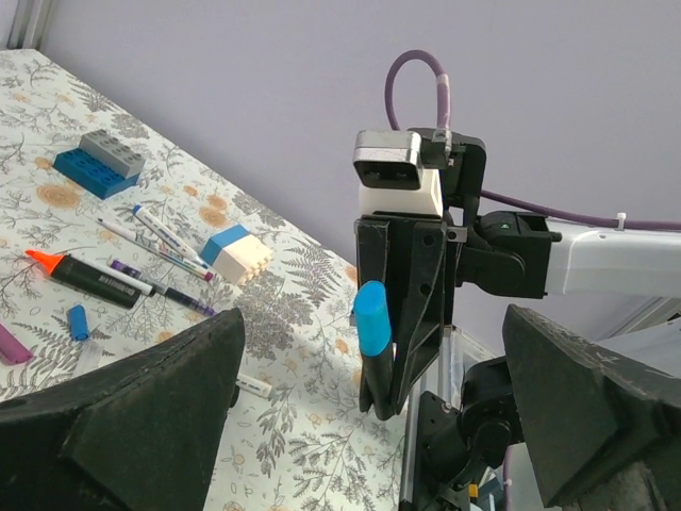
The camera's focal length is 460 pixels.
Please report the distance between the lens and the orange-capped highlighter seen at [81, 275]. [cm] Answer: 43.9 cm
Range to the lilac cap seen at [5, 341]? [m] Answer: 0.364 m
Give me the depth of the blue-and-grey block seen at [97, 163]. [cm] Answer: 56.2 cm
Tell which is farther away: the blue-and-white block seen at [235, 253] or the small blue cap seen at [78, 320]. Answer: the blue-and-white block
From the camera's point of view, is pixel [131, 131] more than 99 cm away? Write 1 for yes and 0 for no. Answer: 0
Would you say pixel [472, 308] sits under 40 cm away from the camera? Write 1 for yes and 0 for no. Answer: 0
